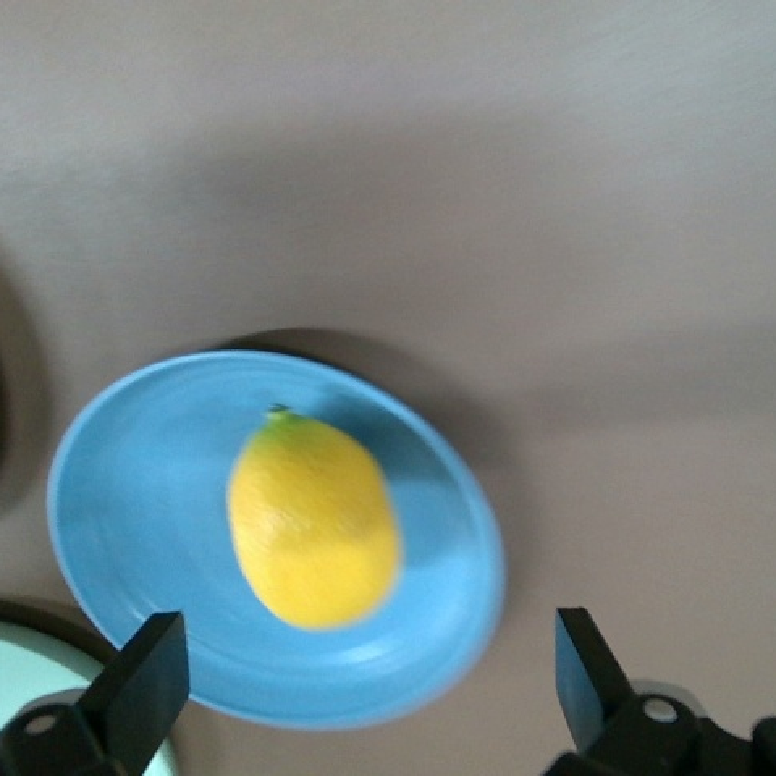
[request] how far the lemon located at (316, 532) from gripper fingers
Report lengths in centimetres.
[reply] About 6 centimetres straight-line.
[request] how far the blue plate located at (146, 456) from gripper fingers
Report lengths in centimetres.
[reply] About 17 centimetres straight-line.
